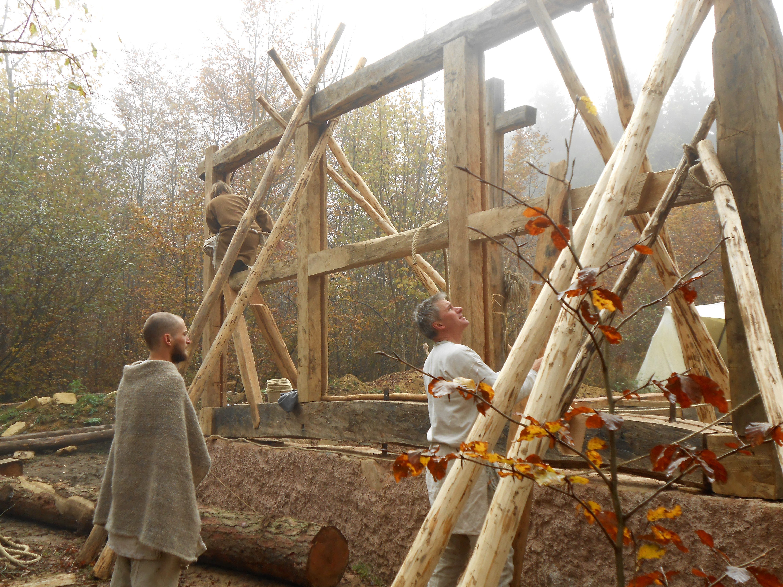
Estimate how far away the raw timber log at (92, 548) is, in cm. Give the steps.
Endpoints: (100, 525), (77, 567)
Physical size ≈ 37.6 cm
Size in the image = √((100 − 77)² + (567 − 525)²) = 48 px
Focal length ≈ 580 px
Depth = focal length × physical size / size in the image = 580 × 37.6 / 48 = 454.3 cm
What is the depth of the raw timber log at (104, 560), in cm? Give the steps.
Endpoints: (108, 544), (98, 579)
Physical size ≈ 26.7 cm
Size in the image = √((108 − 98)² + (579 − 544)²) = 36 px
Depth = focal length × physical size / size in the image = 580 × 26.7 / 36 = 430.2 cm
